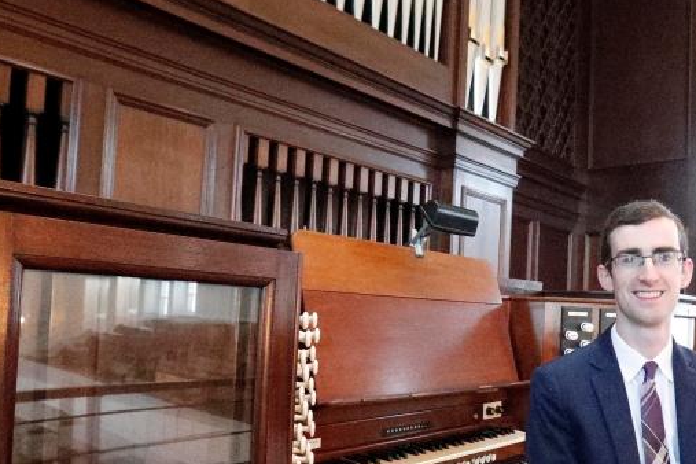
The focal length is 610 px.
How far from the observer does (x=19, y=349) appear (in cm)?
103

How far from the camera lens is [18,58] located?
1.87m

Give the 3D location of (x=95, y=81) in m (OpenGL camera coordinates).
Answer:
(-0.72, 0.43, -2.00)

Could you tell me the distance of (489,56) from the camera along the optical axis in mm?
3141

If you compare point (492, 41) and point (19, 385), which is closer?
point (19, 385)

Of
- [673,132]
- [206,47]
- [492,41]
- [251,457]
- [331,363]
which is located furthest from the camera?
[673,132]

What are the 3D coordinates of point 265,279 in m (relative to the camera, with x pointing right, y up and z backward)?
(-0.16, -0.10, -1.28)

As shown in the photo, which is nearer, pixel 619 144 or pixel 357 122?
pixel 357 122

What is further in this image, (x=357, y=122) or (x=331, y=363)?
(x=357, y=122)

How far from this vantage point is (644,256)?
144cm

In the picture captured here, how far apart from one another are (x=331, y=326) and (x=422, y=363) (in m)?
0.39

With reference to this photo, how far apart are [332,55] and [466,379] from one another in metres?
1.33

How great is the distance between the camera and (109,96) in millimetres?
2017

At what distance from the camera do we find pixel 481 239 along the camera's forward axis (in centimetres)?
305

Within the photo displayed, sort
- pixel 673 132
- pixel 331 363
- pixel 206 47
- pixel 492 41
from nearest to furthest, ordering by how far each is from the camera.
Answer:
pixel 331 363 < pixel 206 47 < pixel 492 41 < pixel 673 132

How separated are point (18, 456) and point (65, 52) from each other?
4.25ft

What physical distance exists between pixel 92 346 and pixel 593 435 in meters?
1.11

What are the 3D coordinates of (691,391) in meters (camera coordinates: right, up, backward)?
(0.87, -0.40, -1.41)

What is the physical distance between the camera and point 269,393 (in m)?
1.26

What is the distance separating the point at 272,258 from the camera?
4.23 feet

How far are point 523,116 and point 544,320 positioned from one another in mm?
2142

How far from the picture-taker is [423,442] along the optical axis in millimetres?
2090

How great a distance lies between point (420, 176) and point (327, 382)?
4.33ft
